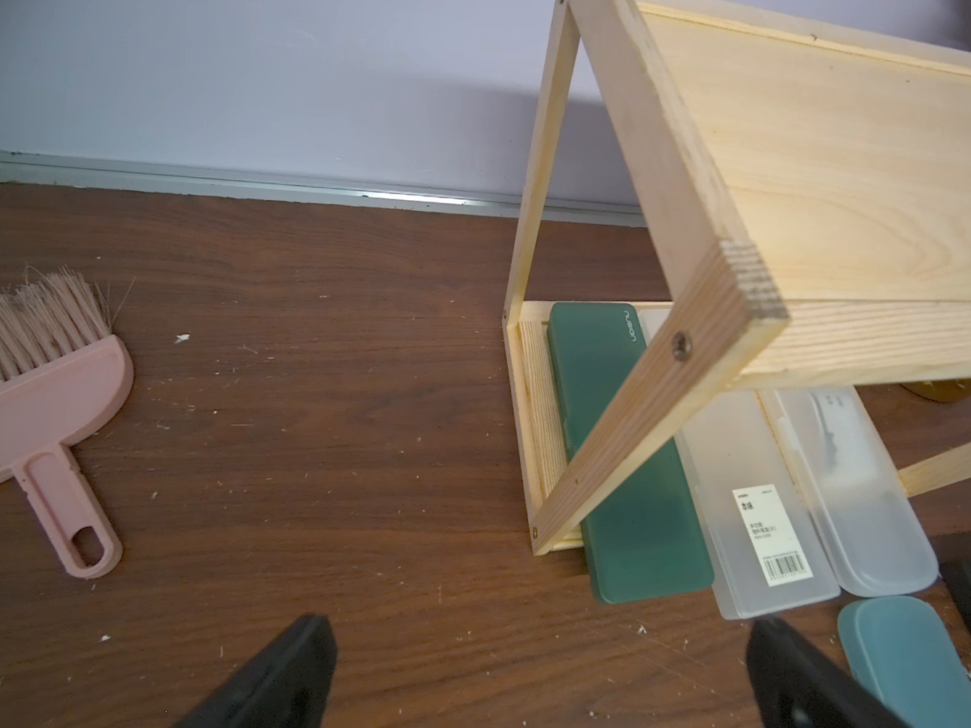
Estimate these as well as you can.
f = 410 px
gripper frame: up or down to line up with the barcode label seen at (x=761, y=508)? down
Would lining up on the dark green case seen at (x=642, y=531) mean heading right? yes
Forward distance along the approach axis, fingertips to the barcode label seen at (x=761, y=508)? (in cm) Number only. 14.4
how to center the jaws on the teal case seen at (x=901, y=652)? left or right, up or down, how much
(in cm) 24.4 to the right, 19.2 down
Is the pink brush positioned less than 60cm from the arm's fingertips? yes
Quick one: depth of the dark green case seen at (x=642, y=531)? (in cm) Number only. 24.9
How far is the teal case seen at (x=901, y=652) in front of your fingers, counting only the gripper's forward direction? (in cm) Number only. 11.0
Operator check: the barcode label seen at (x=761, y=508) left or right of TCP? right
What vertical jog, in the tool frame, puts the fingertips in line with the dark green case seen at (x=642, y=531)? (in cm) 10.0 down
